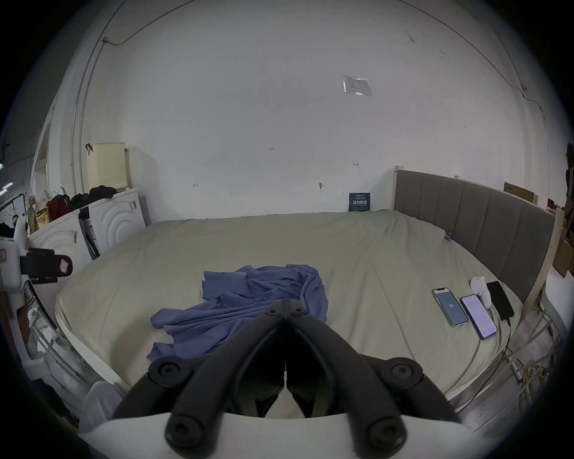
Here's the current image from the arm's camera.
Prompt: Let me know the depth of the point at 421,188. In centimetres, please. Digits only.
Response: 80.1

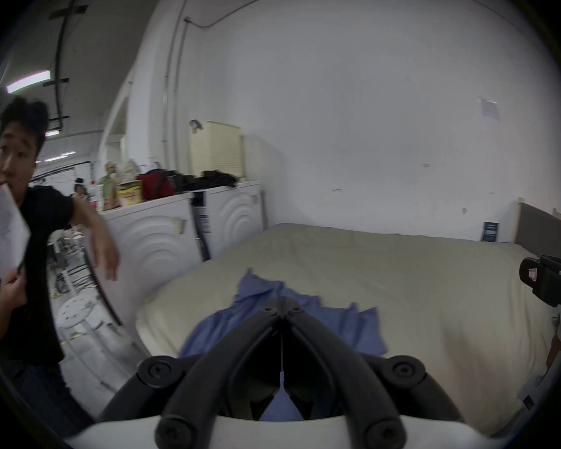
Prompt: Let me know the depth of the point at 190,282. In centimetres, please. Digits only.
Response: 66.0

